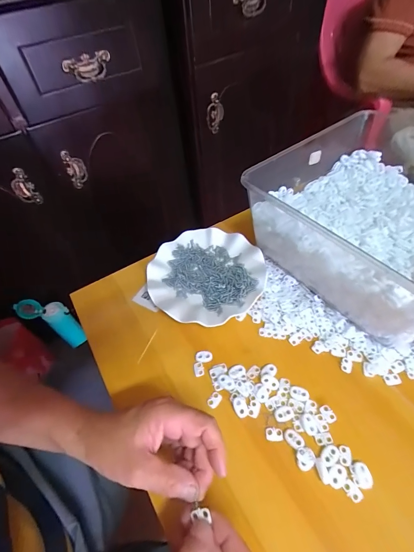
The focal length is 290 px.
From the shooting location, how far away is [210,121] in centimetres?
71.2

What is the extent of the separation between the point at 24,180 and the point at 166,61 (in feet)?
1.598

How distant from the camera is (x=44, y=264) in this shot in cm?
91.0

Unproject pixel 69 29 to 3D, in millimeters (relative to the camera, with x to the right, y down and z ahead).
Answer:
(-230, -414, 492)

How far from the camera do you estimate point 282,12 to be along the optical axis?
648 millimetres

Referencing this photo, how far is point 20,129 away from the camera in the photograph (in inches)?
21.98

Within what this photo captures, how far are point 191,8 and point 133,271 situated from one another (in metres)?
0.522

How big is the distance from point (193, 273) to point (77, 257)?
59.1 centimetres

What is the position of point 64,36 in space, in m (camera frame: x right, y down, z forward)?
(-0.240, -0.403, 0.494)

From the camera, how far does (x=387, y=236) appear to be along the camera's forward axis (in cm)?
43.8

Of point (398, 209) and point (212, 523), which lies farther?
point (398, 209)

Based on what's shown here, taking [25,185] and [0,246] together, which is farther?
[0,246]

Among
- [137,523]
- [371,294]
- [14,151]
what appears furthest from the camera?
[14,151]

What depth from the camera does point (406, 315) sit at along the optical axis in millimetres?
311

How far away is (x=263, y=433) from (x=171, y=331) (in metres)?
0.176

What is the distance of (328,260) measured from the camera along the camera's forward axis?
36.7 cm

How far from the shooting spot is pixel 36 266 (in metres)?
0.910

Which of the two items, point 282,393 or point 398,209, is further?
point 398,209

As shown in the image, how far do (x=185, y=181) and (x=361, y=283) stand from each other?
53.7cm

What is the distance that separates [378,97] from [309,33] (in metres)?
0.274

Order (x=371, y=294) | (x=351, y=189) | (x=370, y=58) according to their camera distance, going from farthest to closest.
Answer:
1. (x=370, y=58)
2. (x=351, y=189)
3. (x=371, y=294)

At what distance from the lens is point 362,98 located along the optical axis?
0.839 m

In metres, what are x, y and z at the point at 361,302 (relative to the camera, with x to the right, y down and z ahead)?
(0.192, 0.033, 0.364)
